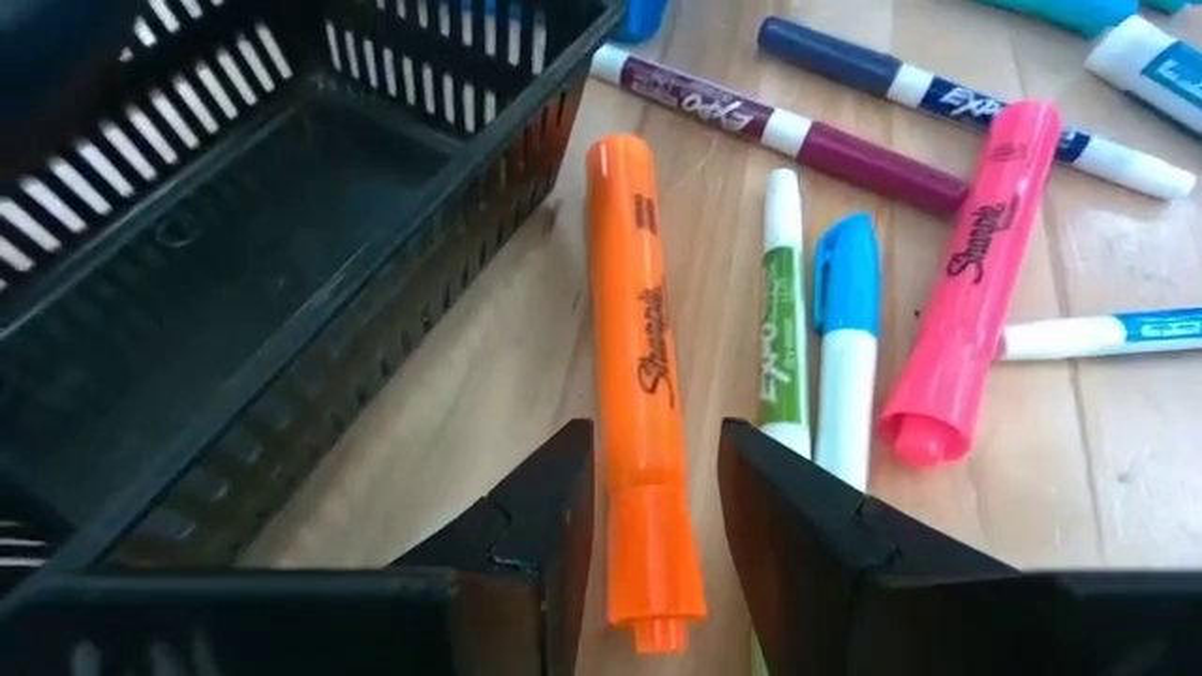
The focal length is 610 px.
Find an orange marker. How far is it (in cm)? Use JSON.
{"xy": [658, 594], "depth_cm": 10.6}
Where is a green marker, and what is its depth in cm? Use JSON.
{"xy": [782, 329], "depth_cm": 14.2}
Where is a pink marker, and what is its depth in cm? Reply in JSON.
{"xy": [928, 419], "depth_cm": 12.9}
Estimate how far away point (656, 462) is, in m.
0.119
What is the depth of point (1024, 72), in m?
0.212
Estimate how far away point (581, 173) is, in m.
0.177
